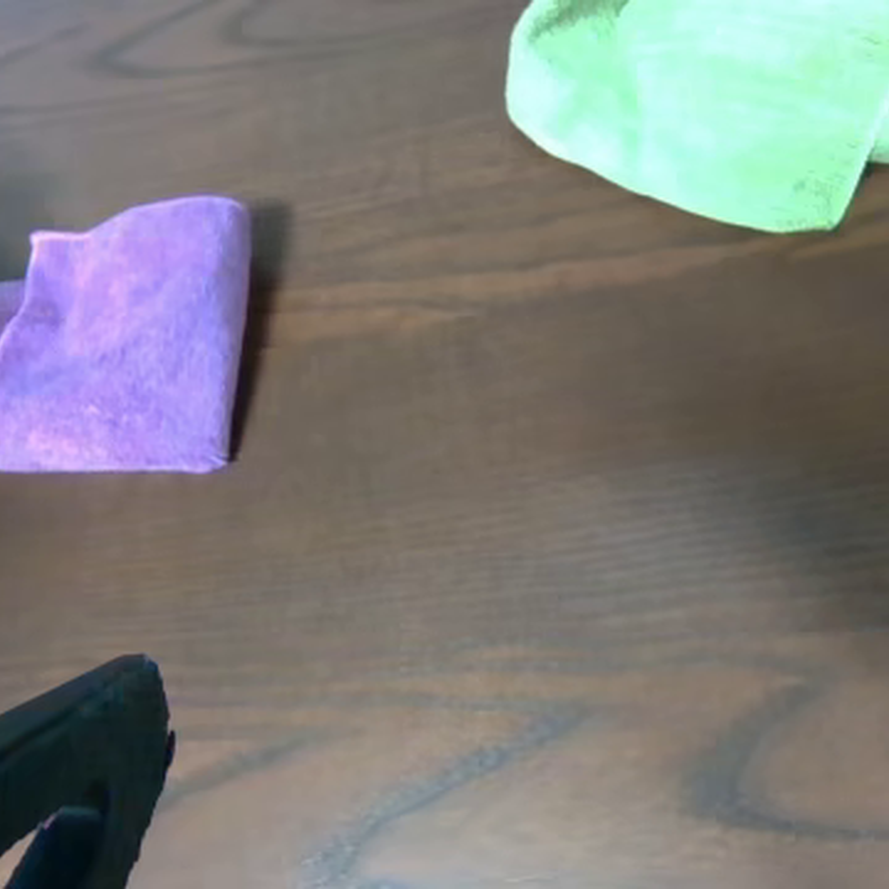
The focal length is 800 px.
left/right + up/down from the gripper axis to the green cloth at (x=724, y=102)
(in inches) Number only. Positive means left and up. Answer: (-3.0, 2.4)
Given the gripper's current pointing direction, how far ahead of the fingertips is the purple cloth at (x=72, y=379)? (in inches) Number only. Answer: 10.4
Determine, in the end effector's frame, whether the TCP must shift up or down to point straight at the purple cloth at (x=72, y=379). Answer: down
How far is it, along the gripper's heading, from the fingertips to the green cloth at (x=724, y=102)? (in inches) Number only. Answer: 12.7
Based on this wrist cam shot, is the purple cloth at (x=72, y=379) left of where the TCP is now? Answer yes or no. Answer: yes
